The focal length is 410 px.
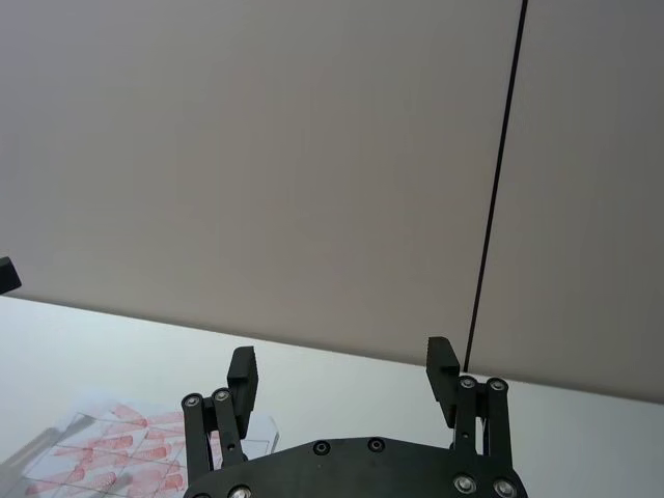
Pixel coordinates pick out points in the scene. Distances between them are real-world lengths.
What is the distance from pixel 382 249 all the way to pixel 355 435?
0.178 meters

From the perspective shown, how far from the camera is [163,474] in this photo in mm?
346

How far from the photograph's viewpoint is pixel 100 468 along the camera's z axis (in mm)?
352

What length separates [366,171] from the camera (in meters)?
0.380

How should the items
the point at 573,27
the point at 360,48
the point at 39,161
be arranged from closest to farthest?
the point at 573,27 → the point at 360,48 → the point at 39,161

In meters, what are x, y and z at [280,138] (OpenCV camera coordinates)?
(-0.048, -0.106, 0.392)

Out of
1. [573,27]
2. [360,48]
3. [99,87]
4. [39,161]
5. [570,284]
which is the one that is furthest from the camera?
[39,161]

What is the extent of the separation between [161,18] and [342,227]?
0.260 m

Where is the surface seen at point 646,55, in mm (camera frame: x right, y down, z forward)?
(217, -133, 279)

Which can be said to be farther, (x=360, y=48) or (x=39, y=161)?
(x=39, y=161)

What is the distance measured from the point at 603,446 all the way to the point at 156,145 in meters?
0.523

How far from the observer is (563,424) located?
1.231 feet

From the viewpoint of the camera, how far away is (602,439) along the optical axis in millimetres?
362

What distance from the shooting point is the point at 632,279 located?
347mm

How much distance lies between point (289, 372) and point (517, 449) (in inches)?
9.20

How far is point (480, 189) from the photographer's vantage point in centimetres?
35.4

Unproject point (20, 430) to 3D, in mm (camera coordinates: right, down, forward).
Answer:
(-298, 174, 389)

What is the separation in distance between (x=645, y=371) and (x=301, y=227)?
0.359 m

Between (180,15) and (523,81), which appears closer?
(523,81)

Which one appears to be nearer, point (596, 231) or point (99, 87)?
point (596, 231)

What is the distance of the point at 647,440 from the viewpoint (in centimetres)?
35.9

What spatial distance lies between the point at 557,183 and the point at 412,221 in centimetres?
12.5

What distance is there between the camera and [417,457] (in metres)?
0.107
